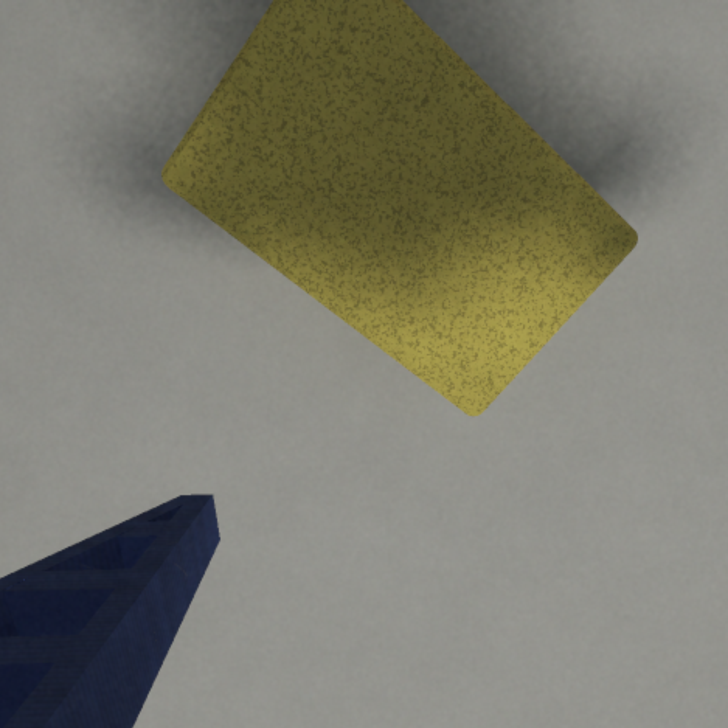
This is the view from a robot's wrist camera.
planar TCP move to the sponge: 0.015 m left / 0.047 m up
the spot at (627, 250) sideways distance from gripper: 0.047 m right
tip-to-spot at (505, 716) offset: 0.029 m right / 0.180 m down / 0.106 m forward
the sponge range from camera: 0.140 m
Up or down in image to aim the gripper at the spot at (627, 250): Up
